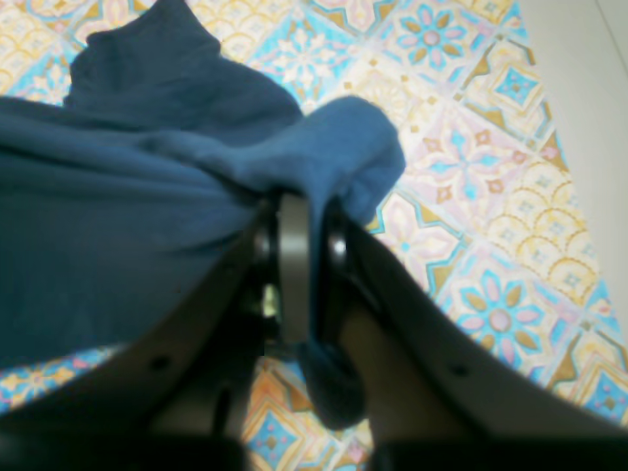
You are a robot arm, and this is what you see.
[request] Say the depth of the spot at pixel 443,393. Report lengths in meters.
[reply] 0.053 meters
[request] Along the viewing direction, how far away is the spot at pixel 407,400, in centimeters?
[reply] 6.4 centimeters
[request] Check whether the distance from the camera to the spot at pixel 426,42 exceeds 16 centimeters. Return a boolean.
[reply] True
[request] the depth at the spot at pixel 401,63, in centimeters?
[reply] 34.2 centimeters
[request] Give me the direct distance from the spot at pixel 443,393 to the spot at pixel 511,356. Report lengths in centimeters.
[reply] 26.9 centimeters
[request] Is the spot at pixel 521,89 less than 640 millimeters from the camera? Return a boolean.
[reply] True
